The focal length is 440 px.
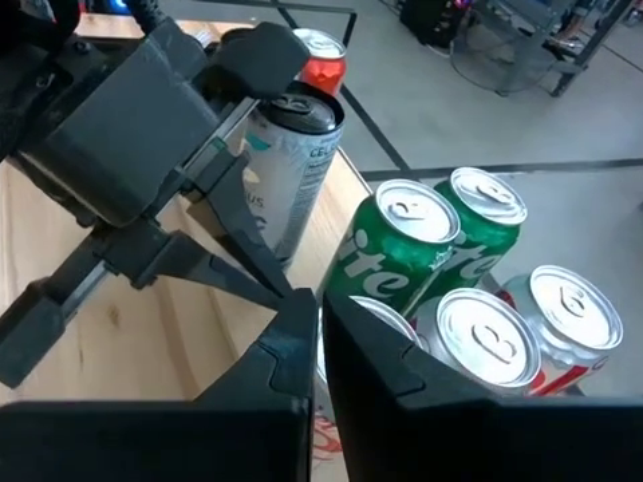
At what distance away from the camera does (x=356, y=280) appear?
0.28 meters

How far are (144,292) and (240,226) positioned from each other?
0.698 ft

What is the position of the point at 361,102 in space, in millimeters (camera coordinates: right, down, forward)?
(221, -788, 2492)

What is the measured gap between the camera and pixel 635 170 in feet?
9.30

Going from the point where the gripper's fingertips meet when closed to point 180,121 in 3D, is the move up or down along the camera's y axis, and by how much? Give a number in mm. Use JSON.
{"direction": "up", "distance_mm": 53}

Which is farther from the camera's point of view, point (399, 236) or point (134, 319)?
point (134, 319)

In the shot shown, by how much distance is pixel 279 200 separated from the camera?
263 mm

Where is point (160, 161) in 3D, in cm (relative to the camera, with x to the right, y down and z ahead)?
(-4.7, -2.3, 12.4)

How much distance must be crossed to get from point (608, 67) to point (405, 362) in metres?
5.12

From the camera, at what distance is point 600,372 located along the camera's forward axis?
5.217 ft

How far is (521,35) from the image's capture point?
10.457 feet

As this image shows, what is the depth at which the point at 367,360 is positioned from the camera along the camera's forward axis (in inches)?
2.74

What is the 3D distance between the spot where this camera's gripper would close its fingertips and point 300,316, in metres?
0.02

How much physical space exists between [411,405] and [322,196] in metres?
0.40

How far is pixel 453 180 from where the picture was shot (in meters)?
0.30

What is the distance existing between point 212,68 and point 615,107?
4.14 m

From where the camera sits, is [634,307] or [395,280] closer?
[395,280]

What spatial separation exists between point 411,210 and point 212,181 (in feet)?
0.43

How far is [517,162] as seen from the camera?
249.9cm

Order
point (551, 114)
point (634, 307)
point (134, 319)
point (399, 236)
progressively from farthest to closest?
point (551, 114), point (634, 307), point (134, 319), point (399, 236)

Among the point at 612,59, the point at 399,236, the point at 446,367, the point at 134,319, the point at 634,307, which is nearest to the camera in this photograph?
the point at 446,367

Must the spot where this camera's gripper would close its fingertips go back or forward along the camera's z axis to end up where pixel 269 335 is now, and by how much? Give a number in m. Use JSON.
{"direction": "back", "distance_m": 0.032}

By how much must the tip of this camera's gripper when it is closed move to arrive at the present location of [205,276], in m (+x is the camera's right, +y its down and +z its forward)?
(-0.053, -0.002, 0.078)

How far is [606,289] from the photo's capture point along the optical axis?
1929 millimetres

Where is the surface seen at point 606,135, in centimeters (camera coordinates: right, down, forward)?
(193.7, -71.8, 309.5)

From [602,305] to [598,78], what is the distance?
4.47 m

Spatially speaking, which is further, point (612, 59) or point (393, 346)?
point (612, 59)
